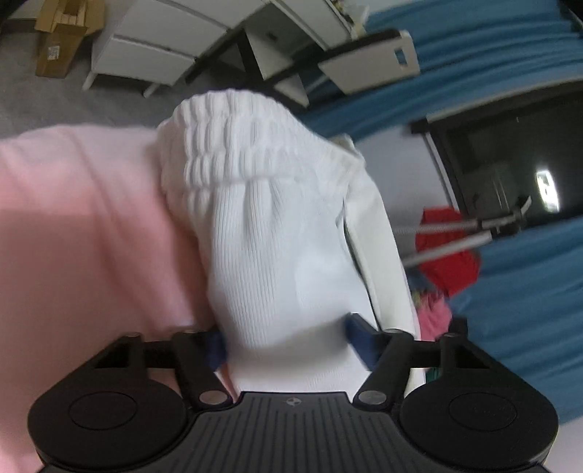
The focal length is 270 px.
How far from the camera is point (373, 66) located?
87.2 cm

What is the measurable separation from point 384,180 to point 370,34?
37.66 inches

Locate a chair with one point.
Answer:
[364, 61]

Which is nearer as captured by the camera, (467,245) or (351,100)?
(467,245)

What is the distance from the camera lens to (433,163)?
140.7cm

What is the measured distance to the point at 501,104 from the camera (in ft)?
3.823

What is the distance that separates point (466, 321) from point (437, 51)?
167.6cm

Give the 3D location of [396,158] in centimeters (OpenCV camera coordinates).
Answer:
(62.7, -58.1, 151.0)

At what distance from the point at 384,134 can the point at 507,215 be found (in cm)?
95.1

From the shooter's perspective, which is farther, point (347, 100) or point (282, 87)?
point (347, 100)

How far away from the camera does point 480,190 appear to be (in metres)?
1.365

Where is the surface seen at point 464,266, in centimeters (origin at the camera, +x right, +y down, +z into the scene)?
(80.2, 5.8, 110.8)

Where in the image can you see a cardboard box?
[58,43]

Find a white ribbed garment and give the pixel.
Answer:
(276,233)

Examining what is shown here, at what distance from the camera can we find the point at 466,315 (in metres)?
1.393

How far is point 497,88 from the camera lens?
1039 mm

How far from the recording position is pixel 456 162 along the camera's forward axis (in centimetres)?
141.6

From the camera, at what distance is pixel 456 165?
142.0 centimetres

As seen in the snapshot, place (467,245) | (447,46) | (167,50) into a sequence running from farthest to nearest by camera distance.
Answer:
(447,46) > (467,245) > (167,50)

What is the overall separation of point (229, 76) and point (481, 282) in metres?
1.975

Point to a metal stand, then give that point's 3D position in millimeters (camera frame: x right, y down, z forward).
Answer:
[461,244], at (662, -39, 930)
